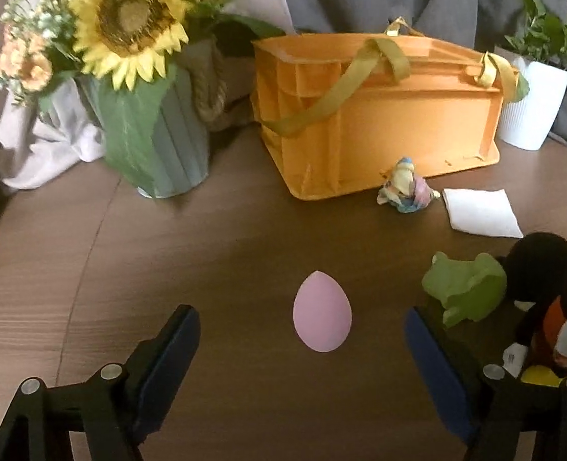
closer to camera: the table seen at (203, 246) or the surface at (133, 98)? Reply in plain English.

I'd say the surface at (133, 98).

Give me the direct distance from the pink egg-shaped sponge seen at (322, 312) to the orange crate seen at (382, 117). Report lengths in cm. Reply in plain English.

My estimate is 18.7 cm.

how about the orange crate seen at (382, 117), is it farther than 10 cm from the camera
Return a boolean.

true

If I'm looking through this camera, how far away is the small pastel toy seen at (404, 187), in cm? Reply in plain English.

Depth: 27.0 cm.

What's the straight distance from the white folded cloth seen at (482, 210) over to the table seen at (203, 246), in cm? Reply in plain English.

Estimated: 28.0 cm.

